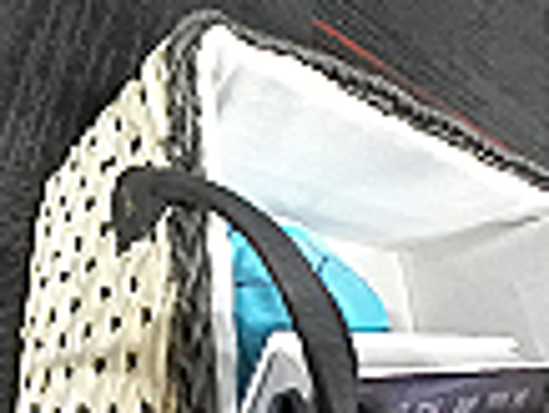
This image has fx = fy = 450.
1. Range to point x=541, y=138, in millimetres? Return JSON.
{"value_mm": 812}
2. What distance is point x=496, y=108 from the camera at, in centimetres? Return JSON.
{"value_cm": 72.4}
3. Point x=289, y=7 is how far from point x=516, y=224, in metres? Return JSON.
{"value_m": 0.296}
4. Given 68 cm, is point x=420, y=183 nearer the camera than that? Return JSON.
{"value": true}
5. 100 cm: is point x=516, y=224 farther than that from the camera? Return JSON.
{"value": false}
